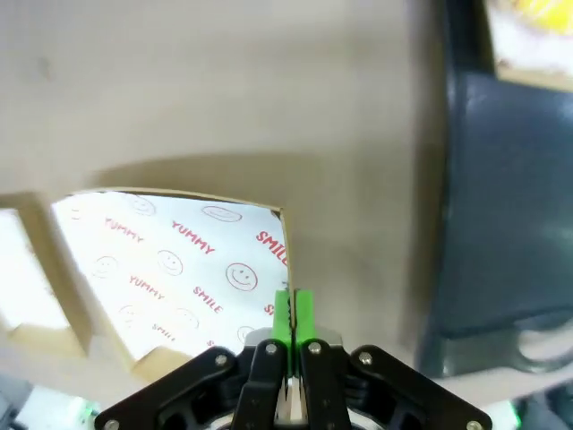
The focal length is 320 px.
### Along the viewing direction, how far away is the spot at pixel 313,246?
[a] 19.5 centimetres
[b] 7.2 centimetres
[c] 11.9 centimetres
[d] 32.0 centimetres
[a]

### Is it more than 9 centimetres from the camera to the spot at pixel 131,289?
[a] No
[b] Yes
[b]

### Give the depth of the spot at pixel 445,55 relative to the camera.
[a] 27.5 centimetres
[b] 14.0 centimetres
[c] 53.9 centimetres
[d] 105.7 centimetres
[b]

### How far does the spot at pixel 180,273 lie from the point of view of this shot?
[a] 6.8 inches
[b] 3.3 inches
[a]

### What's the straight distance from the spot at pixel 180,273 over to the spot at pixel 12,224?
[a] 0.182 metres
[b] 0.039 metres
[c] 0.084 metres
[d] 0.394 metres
[a]

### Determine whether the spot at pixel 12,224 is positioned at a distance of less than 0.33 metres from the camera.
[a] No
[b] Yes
[b]

